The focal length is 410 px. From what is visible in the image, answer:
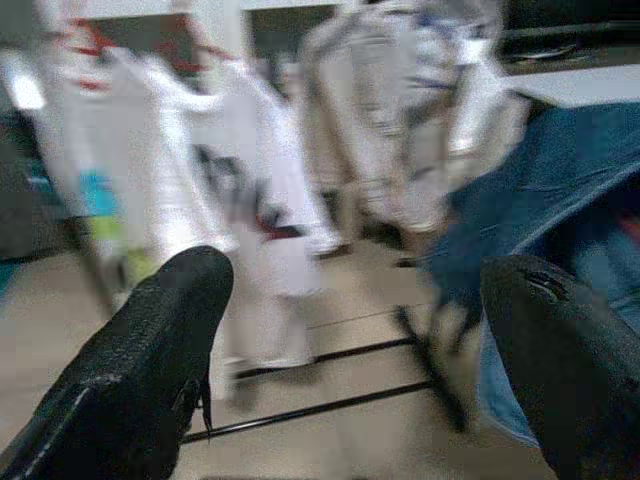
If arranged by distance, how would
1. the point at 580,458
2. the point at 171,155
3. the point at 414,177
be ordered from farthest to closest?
the point at 414,177 → the point at 171,155 → the point at 580,458

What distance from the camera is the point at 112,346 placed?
6.2 cm

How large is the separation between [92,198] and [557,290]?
2.394ft

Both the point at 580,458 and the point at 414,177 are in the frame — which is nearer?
the point at 580,458

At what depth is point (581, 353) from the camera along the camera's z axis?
0.068 m

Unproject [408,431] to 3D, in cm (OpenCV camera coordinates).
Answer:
(19.1, 44.0, 93.5)

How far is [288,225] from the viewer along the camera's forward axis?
1.886ft

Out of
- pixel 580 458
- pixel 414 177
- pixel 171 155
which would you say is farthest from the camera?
pixel 414 177

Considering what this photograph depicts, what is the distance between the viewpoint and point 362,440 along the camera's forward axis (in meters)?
0.914

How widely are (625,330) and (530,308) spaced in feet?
0.054

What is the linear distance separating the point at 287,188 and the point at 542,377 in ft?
1.646

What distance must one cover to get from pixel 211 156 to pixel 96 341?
1.877ft

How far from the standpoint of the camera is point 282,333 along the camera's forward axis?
2.510ft

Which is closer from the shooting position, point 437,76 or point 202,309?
point 202,309

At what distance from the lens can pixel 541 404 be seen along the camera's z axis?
0.078 m

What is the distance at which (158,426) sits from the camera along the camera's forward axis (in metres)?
0.068

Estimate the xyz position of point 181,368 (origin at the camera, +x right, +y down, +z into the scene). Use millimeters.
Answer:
(-26, 23, 74)

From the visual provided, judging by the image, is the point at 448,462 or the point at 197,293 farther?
the point at 448,462

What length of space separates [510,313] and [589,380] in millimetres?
24

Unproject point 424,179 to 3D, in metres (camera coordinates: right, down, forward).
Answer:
(0.157, -0.095, 0.648)

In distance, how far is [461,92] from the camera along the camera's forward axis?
1.936ft

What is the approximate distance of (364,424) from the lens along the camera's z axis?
3.120ft

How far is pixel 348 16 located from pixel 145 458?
0.715 meters
